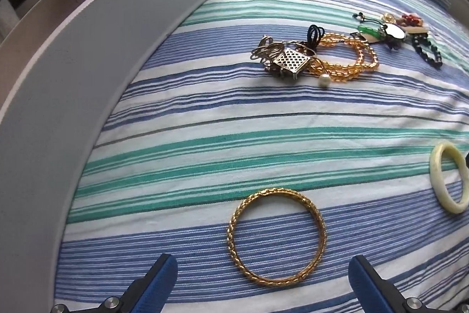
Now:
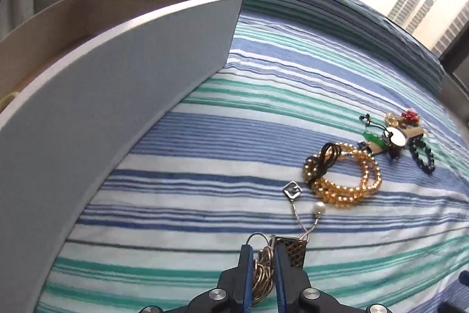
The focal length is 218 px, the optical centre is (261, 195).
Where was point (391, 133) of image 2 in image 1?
[385, 26]
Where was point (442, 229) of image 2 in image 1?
[456, 119]
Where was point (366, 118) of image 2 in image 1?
[360, 16]
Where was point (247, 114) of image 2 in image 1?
[239, 21]
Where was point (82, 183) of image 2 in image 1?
[103, 96]
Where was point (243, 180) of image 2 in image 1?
[240, 66]
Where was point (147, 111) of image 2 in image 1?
[150, 35]
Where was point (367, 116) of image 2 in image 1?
[360, 14]
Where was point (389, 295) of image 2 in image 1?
[399, 166]
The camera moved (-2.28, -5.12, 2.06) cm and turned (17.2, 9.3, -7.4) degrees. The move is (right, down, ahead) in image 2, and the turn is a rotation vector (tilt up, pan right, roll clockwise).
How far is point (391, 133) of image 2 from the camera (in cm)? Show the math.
In image 1: (385, 26)
Lens distortion: too large to triangulate
Depth by eye ≈ 23.8 cm
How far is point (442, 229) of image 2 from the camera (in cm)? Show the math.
In image 1: (456, 119)
Lens distortion: too large to triangulate
Depth by eye ≈ 22.4 cm
